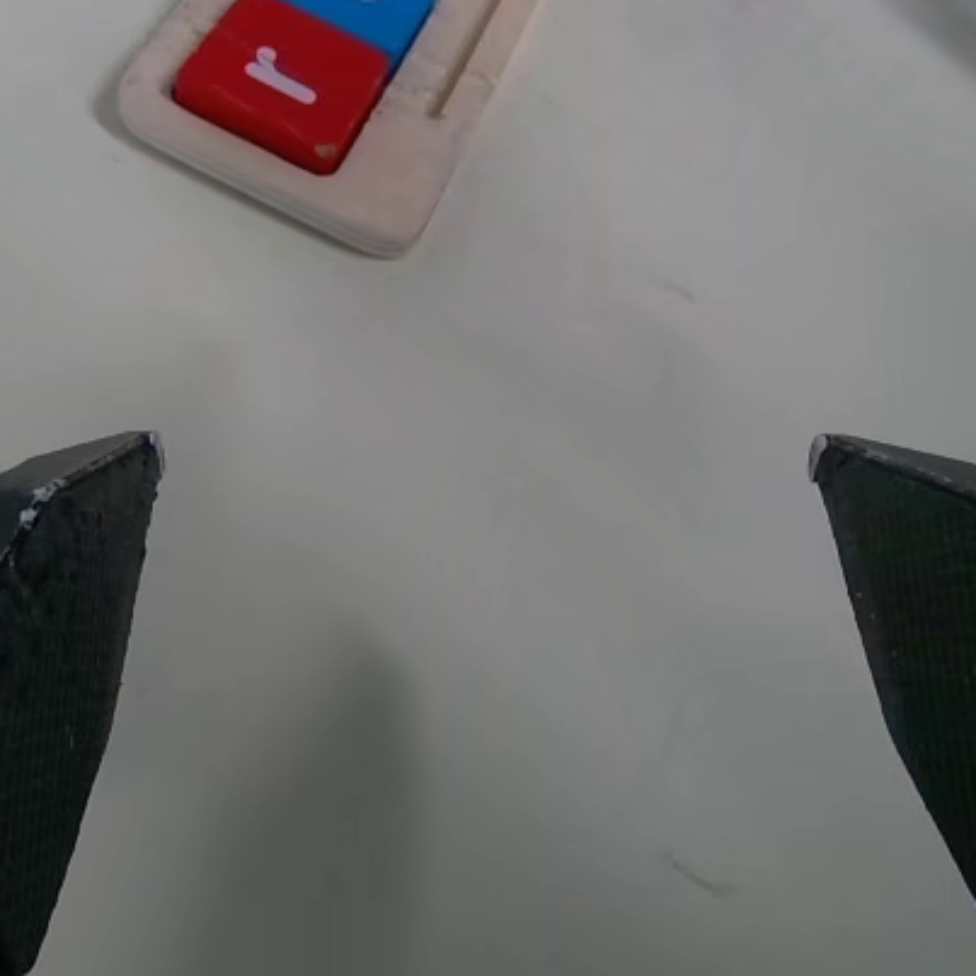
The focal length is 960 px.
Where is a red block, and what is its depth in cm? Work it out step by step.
Pixel: (274, 73)
Endpoints: (205, 40), (365, 121)
Span in the image = √((365 − 205)² + (121 − 40)²) = 179 px
True span ≈ 3.1 cm
Depth = focal length × true span / span in the image = 960 × 3.1 / 179 = 16.6 cm
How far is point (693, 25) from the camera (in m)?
0.213
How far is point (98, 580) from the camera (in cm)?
8.3
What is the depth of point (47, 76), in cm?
15.9
